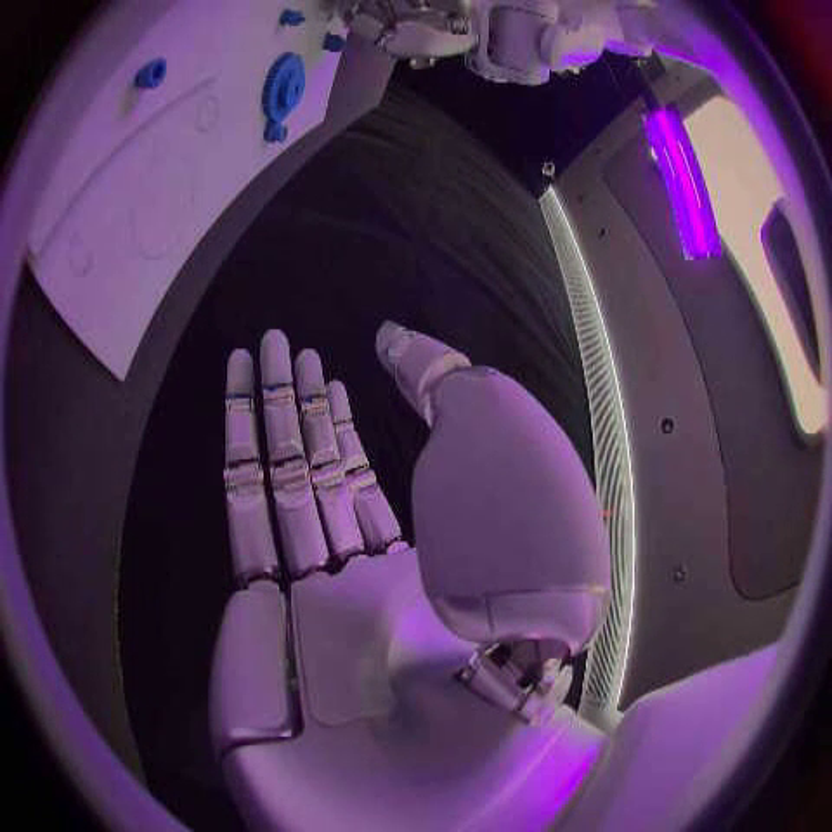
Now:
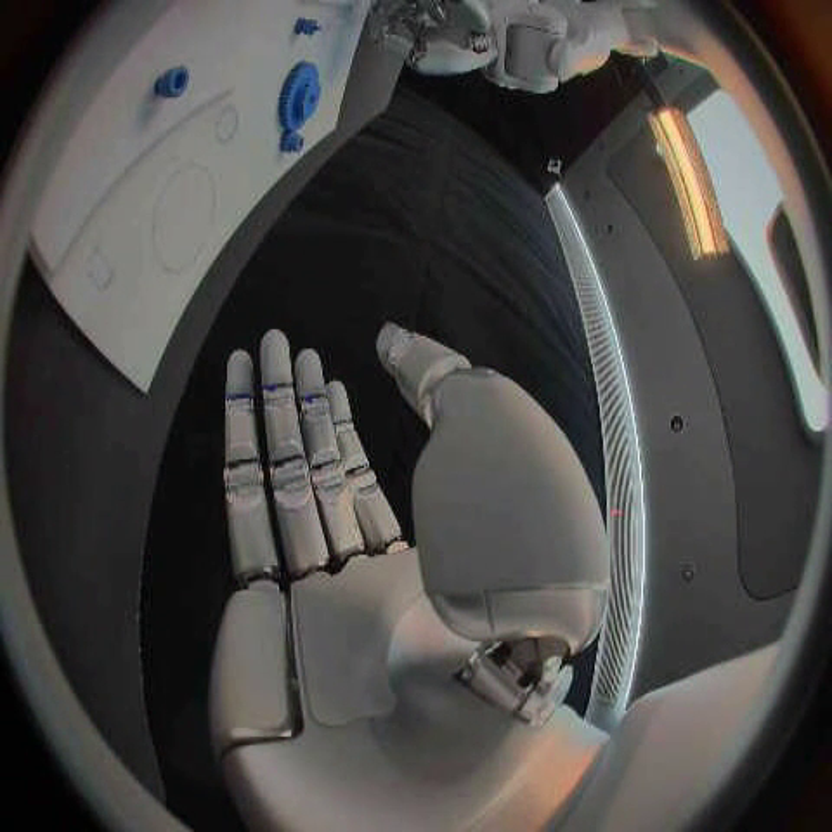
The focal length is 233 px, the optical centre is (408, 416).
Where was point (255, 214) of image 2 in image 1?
[240, 201]
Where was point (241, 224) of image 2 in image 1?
[225, 211]
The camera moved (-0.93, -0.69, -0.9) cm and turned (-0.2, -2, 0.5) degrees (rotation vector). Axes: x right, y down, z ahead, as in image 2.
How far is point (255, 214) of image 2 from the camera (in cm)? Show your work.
Match in image 1: (240, 201)
Lens distortion: too large to triangulate
Depth by eye: about 18.4 cm
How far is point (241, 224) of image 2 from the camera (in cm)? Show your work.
Match in image 1: (225, 211)
Lens distortion: too large to triangulate
Depth by eye: about 16.7 cm
